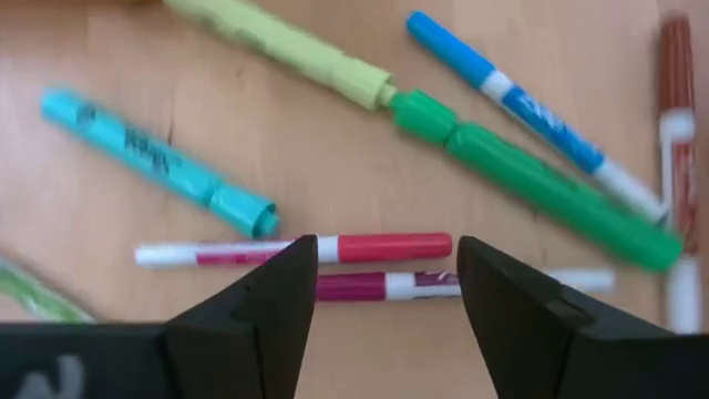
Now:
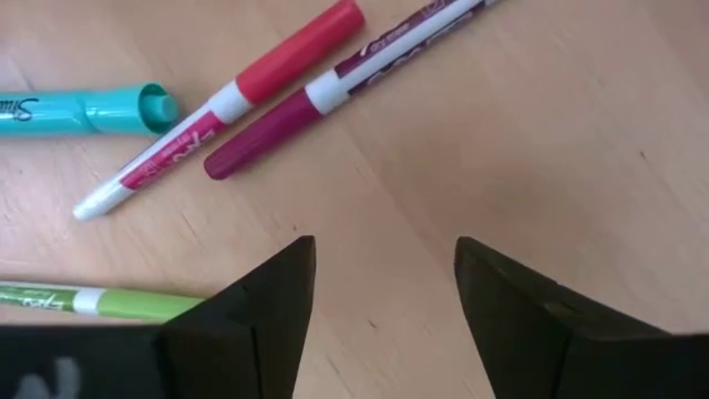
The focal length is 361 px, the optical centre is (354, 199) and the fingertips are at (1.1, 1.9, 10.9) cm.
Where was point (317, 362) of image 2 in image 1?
out of view
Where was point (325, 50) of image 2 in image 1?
[412, 256]
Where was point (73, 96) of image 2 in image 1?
[208, 178]
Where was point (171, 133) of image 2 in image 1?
[264, 245]
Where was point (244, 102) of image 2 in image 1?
[335, 257]
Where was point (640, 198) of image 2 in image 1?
out of view
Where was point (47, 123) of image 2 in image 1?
[174, 183]
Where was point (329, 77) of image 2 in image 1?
[408, 278]
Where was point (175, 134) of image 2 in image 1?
[267, 248]
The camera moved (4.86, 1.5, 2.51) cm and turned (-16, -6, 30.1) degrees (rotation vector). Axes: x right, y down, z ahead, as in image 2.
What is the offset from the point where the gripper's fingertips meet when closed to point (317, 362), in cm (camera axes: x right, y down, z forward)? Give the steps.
Same point in image 1: out of view, so can't triangulate
Estimated depth ≈ 15.1 cm
Right of the camera = (x - centre x) · depth / focal length = (317 - 354) · 15.1 / 361 = -1.5 cm
Down from the camera = (y - centre y) · depth / focal length = (362 - 199) · 15.1 / 361 = 6.8 cm
Offset = (right, down, depth) - fingertips = (-1.5, 6.8, 15.1) - (1.1, 1.9, 10.9) = (-2.6, 4.9, 4.2) cm
Between the fingers? no
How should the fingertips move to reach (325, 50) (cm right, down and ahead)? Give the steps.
Same point in image 1: (412, 256)
Lens distortion: small
Corrected for the turn = (412, 256) rotated by (16, 6, -30.1) degrees = (446, 111)
Parallax in x = 446 - 325 = 121 px
Pixels from centre = 446 - 354 = 92 px
Depth = (focal length · move right - pixels from centre · move ahead) / parallax = (361 · 4.86 - 92 · 2.51) / 121 = (1754.46 - 230.92) / 121 = 1523.54 / 121 = 12.6 cm
Right of the camera = (x - centre x) · depth / focal length = (325 - 354) · 12.6 / 361 = -1.0 cm
Down from the camera = (y - centre y) · depth / focal length = (50 - 199) · 12.6 / 361 = -5.2 cm
Offset = (right, down, depth) - fingertips = (-1.0, -5.2, 12.6) - (1.1, 1.9, 10.9) = (-2.1, -7.1, 1.7) cm
Between the fingers? no
